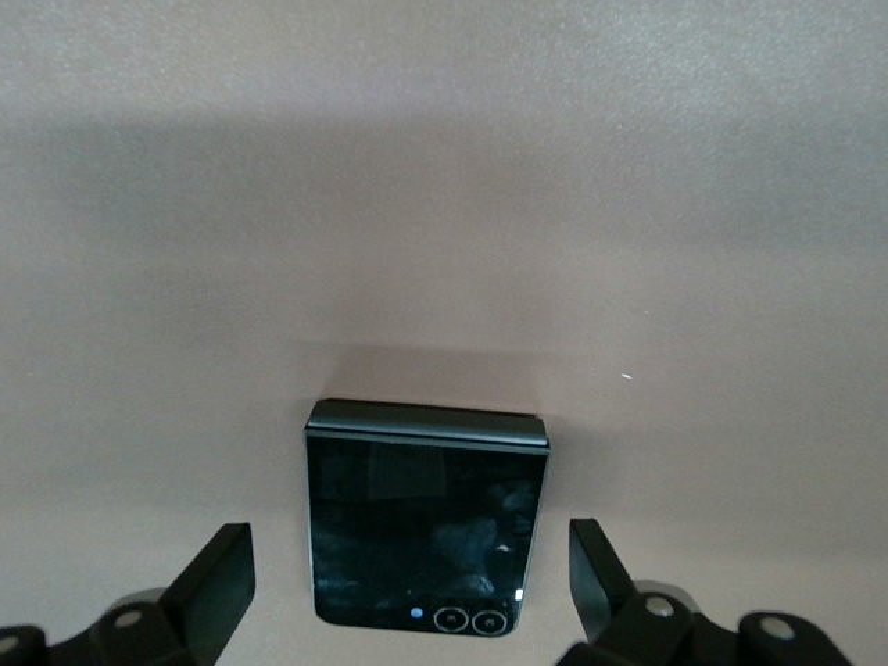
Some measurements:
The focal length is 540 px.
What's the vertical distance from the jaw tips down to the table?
I'd estimate 0.018 m.
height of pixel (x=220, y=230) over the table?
Its height is 0.000 m.
